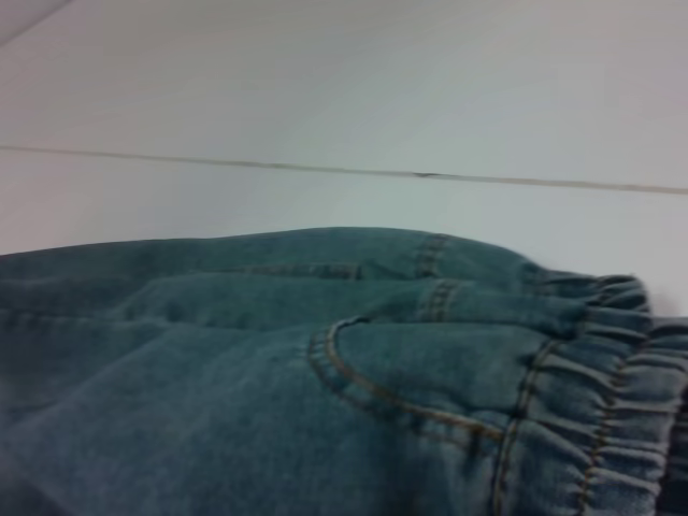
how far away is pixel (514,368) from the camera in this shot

0.212 m

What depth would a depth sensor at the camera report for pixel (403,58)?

0.540 m

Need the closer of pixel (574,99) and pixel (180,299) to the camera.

Pixel (180,299)

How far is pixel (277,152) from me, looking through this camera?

0.478 m

